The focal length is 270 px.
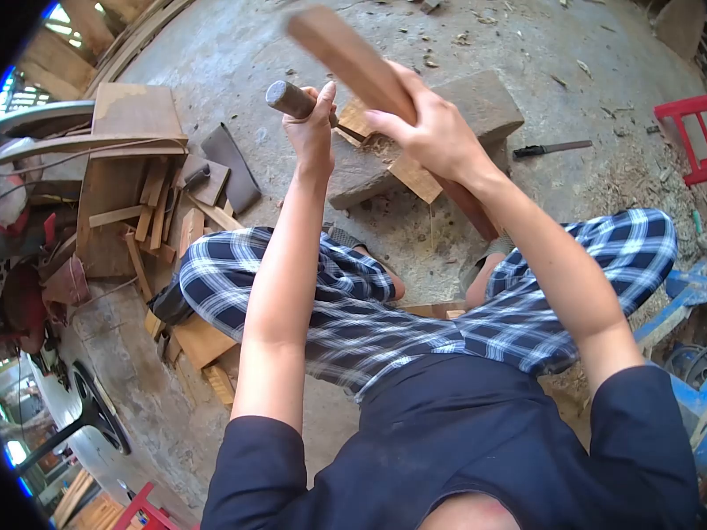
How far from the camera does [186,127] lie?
0.734 m

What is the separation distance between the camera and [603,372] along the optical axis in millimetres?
154

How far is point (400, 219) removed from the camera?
651 mm

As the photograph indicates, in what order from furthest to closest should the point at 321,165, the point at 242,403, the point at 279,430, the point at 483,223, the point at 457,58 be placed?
the point at 457,58 → the point at 321,165 → the point at 483,223 → the point at 242,403 → the point at 279,430

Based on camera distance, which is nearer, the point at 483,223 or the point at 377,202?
the point at 483,223

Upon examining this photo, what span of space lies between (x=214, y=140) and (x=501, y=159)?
806mm

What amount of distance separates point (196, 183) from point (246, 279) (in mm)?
580

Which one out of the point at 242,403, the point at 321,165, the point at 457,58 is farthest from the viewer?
the point at 457,58

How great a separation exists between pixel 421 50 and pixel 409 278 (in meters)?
0.642

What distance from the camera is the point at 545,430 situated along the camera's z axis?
0.134 m

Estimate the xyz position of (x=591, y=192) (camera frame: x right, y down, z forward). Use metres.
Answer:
(0.666, -0.213, 0.526)

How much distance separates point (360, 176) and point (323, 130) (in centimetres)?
21.6

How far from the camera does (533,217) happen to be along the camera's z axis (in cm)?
20.2

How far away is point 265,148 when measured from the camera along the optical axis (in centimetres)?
69.3

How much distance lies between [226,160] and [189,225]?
0.712 ft

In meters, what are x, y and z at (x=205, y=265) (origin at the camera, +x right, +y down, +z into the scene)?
(-0.192, 0.000, 0.315)

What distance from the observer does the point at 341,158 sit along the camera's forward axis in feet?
1.699

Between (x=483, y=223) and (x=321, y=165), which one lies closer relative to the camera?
(x=483, y=223)

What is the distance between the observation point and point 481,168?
0.697 ft

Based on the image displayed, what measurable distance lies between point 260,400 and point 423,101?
31.2 centimetres

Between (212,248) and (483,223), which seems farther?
(212,248)

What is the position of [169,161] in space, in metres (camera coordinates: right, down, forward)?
(-0.611, -0.334, 0.694)

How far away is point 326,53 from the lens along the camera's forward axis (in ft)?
0.718
